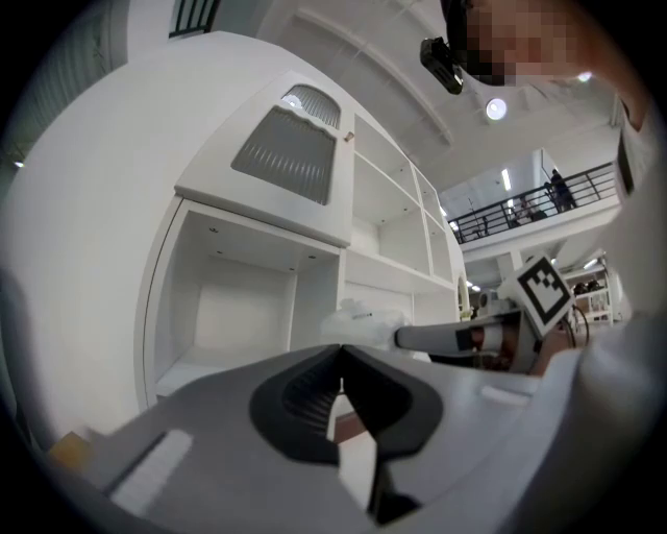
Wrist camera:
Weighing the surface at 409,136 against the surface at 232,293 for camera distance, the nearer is the surface at 232,293.
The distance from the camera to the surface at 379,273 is 47 cm.
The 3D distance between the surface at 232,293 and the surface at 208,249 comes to 13 cm.
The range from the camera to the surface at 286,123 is 27 cm.
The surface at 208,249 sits 30 cm from the camera.
